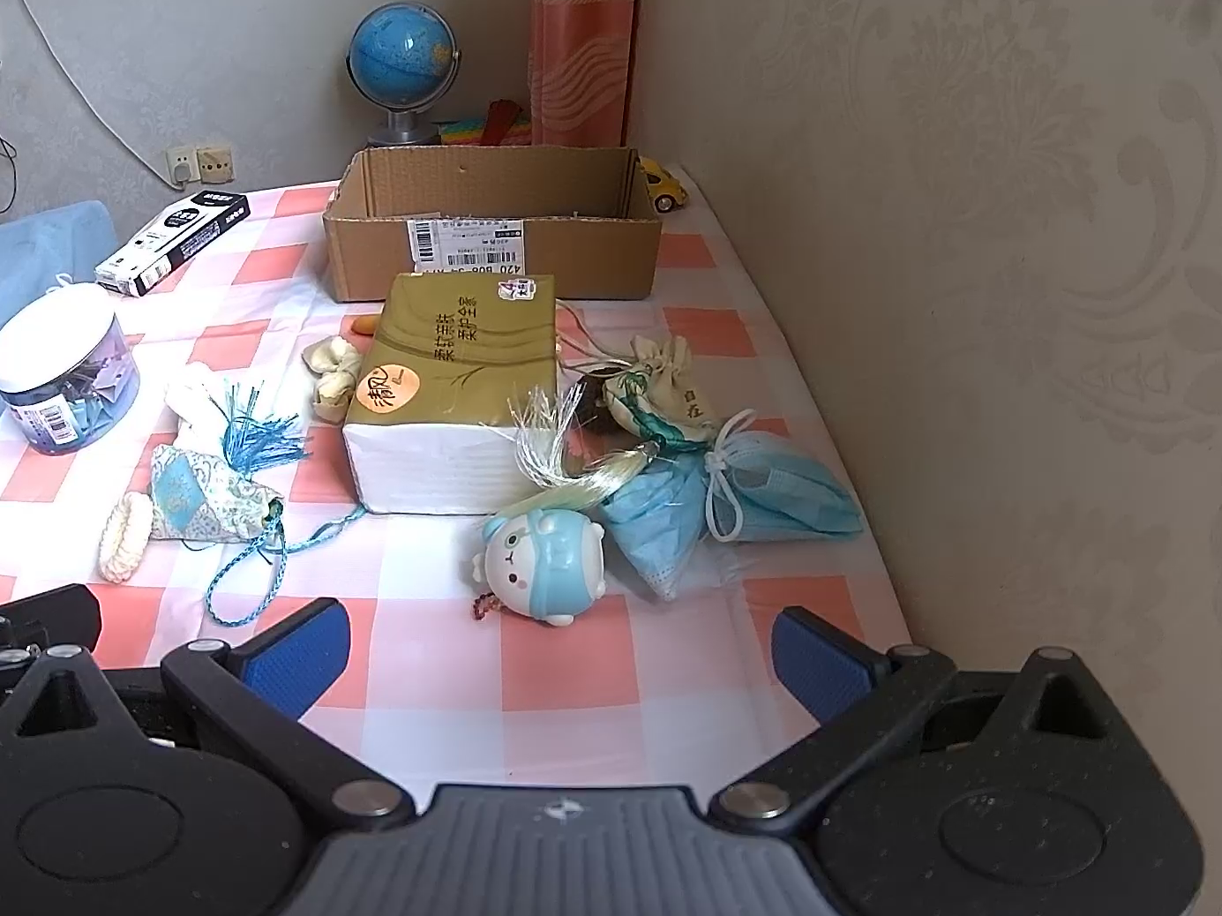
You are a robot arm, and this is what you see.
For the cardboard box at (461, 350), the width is 8cm.
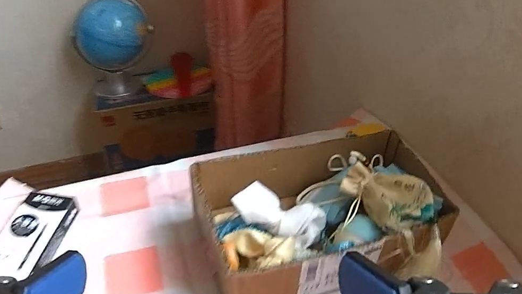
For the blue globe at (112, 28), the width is 20cm.
